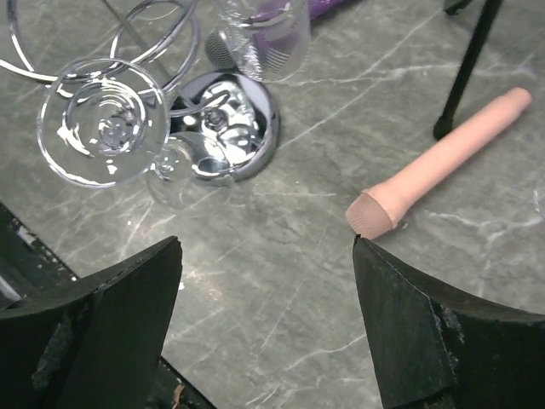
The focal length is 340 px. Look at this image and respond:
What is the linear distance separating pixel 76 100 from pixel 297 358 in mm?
311

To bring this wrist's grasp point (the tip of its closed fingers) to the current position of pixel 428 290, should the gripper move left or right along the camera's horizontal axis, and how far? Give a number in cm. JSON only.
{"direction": "right", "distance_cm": 4.4}

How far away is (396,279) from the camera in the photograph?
3.71 inches

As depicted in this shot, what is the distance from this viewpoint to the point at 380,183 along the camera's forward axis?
1.137 ft

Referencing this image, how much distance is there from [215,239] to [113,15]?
368 millimetres

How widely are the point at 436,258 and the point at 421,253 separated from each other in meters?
0.01

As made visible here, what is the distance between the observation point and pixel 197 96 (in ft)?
1.38

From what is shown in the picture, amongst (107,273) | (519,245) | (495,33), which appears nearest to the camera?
(107,273)

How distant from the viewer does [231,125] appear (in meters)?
0.41

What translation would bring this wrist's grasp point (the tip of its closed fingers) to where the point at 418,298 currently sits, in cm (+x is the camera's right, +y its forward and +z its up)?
(3.9, -6.9, -0.5)

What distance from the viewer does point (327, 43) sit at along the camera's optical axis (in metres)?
0.43

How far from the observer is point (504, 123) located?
1.147 ft

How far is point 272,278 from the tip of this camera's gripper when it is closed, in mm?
236

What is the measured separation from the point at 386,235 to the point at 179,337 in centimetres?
25.9

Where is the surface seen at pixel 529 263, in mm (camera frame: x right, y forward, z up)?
(258, 341, -63)

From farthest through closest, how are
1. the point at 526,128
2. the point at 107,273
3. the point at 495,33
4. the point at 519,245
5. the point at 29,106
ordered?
1. the point at 29,106
2. the point at 495,33
3. the point at 526,128
4. the point at 519,245
5. the point at 107,273

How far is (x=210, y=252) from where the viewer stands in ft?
1.29

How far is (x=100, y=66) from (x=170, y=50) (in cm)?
32.2

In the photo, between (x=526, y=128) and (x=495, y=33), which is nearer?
(x=526, y=128)

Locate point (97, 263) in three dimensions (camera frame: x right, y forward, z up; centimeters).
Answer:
(-22.4, 41.1, -7.6)

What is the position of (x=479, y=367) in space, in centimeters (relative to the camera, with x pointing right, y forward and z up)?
(3.4, 5.7, -2.8)

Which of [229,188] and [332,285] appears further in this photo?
[229,188]

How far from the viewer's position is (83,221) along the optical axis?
42.6cm

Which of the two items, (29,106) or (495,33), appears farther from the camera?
(29,106)

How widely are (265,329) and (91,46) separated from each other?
0.46m

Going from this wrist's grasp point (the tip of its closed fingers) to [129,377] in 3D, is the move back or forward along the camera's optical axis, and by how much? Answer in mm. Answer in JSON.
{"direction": "back", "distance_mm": 52}

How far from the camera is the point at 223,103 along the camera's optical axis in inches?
16.16
